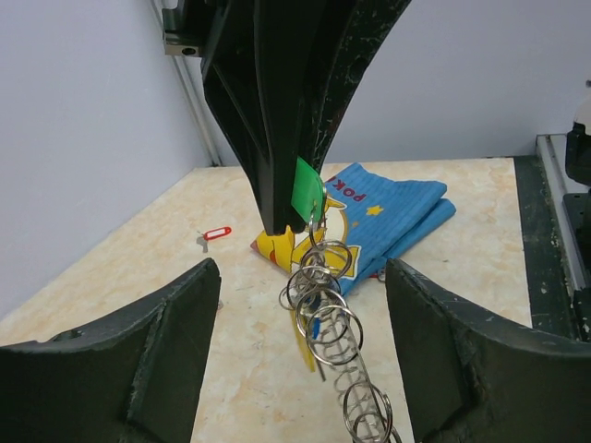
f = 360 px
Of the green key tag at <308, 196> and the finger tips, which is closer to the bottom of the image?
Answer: the finger tips
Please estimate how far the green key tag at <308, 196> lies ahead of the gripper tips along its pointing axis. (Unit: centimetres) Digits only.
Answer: 1.7
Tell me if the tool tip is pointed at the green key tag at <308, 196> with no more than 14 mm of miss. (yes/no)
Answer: no
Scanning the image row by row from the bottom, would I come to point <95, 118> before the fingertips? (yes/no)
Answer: no
